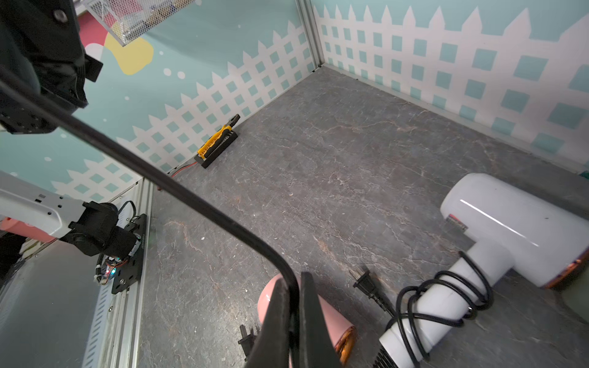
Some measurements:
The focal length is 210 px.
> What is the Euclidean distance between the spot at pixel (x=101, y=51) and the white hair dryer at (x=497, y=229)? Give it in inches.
33.9 in
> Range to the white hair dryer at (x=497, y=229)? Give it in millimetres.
222 mm
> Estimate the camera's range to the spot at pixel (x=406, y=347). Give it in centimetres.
20.3 cm
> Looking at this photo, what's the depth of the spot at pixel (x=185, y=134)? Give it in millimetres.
736 mm
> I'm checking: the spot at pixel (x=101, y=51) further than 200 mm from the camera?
Yes
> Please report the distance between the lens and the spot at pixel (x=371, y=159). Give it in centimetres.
41.5 cm
